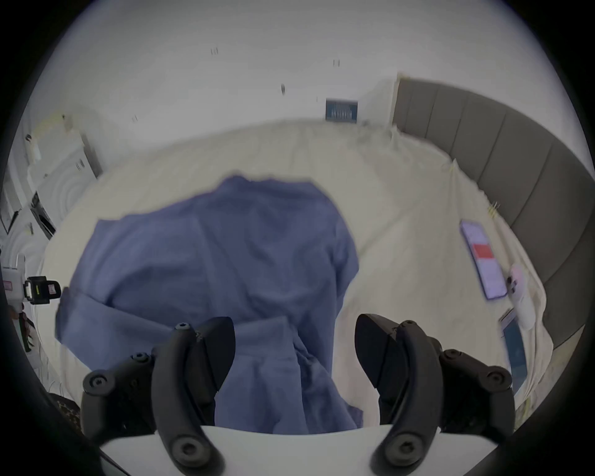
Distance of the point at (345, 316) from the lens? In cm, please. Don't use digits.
seventeen centimetres
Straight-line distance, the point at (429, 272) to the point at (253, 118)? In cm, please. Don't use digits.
ninety-nine centimetres
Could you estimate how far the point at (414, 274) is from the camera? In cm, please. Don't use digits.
twenty centimetres
